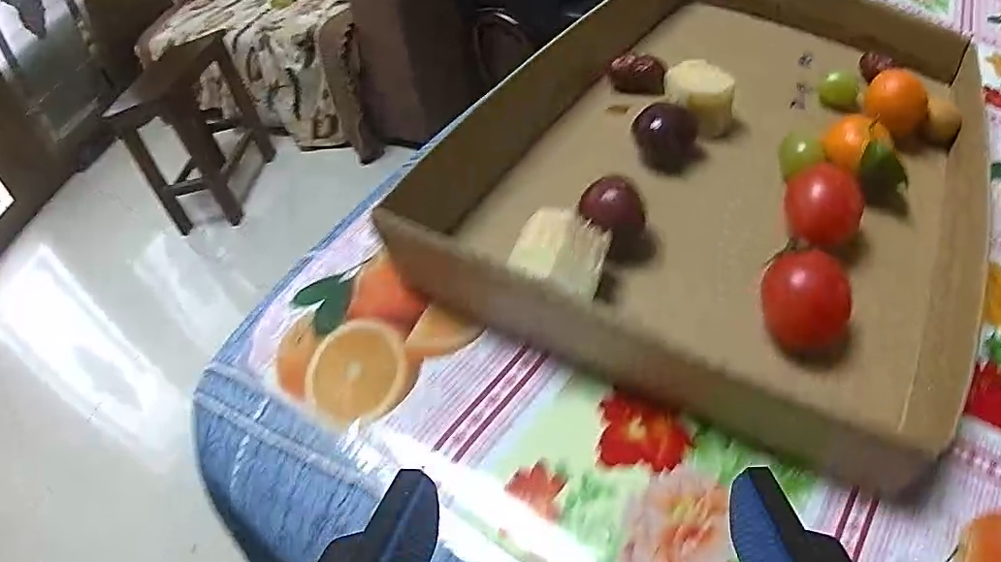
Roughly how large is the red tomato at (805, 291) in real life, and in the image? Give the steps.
Physical size ~ 3.4 cm
Opposite edges: (803, 250), (809, 351)
Size in the image = sqrt((809 - 803)**2 + (351 - 250)**2) = 101 px
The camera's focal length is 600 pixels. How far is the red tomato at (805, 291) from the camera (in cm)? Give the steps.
Distance = focal length * physical size / size in the image = 600 * 3.4 / 101 = 20.2 cm
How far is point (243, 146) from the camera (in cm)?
157.2
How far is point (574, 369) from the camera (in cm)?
20.6
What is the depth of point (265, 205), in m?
1.569
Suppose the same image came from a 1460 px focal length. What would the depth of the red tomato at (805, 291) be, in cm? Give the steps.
Distance = focal length * physical size / size in the image = 1460 * 3.4 / 101 = 49.1 cm
